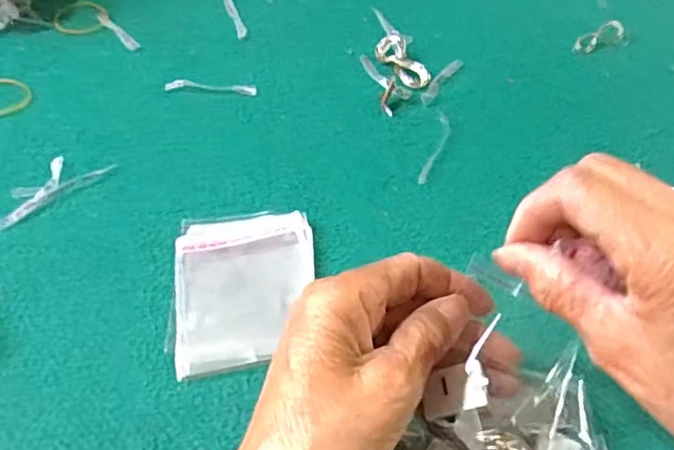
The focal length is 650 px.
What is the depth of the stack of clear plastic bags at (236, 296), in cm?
35.8
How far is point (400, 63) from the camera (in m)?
0.481
